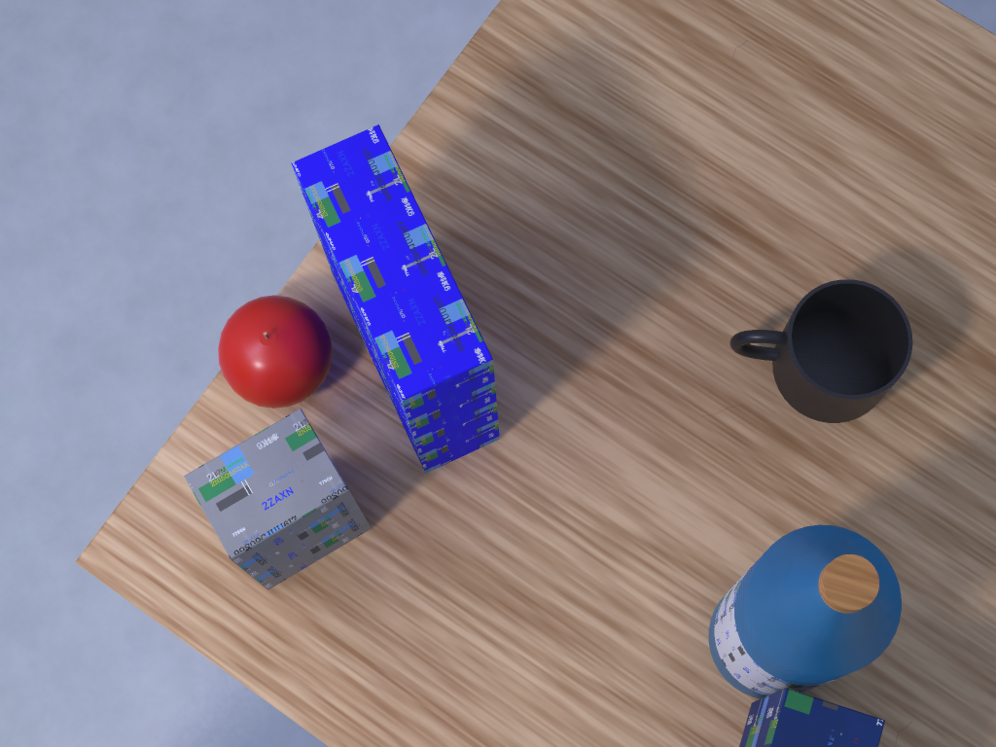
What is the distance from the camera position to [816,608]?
2.973 feet

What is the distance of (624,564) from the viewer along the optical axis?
1196 mm

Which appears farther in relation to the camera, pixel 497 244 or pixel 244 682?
pixel 497 244

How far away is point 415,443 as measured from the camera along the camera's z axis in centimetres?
111.2

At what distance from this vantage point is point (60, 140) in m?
2.098

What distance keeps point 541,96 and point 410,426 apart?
1.154ft

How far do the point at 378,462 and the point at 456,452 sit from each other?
0.206ft

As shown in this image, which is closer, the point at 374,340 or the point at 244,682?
the point at 374,340

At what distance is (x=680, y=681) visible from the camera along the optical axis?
1174 mm

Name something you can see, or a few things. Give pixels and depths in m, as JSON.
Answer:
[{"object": "mug", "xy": [835, 350], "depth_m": 1.230}]

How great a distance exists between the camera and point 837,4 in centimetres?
130.6

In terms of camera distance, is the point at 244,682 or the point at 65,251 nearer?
the point at 244,682

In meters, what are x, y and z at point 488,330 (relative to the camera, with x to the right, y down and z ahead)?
(-0.007, -0.033, 1.243)

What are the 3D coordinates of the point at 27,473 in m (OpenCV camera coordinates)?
(-0.571, 0.121, 1.989)

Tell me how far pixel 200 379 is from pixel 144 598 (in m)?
0.839

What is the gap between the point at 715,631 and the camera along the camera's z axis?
1138 millimetres

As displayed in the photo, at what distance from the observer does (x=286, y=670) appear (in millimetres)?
1182

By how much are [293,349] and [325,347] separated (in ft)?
0.094
